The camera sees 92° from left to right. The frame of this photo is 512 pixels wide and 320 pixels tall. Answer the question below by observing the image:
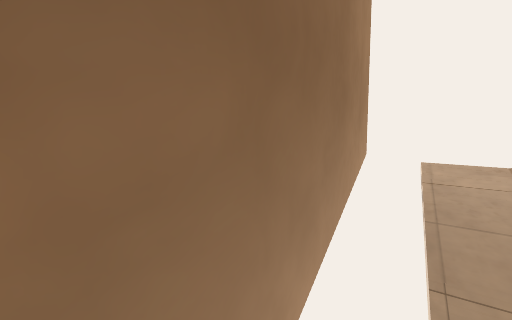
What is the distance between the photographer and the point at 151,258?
33.2 centimetres

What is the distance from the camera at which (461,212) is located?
1.32 meters

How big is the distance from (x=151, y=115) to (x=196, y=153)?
9.5cm

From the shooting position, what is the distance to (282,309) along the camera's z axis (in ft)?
2.48

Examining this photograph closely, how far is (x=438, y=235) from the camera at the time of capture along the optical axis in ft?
3.91

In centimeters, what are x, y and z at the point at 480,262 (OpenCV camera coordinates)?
(91.9, 41.9, 102.4)

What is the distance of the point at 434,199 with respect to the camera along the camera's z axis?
4.791ft

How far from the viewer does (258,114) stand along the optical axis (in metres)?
0.54

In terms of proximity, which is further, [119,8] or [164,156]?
[164,156]

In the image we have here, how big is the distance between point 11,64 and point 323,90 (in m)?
0.89

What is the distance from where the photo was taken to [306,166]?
0.84 metres

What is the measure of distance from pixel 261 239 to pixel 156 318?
0.973ft

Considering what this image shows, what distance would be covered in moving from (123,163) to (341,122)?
113.7 cm

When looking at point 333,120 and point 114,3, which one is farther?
point 333,120

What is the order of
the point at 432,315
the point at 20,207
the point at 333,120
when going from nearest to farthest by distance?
the point at 20,207 → the point at 432,315 → the point at 333,120

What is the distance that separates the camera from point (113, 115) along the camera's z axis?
0.899ft

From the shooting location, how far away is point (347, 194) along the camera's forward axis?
155.0 centimetres

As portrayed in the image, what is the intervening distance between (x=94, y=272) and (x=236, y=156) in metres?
0.28

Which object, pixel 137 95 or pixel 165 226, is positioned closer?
pixel 137 95

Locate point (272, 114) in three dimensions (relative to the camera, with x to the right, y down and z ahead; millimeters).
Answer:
(39, -109, 599)

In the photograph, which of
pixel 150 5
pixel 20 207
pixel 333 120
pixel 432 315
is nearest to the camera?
pixel 20 207

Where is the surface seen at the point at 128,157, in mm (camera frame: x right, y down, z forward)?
(-149, -3, 293)

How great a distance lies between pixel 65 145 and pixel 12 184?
50mm
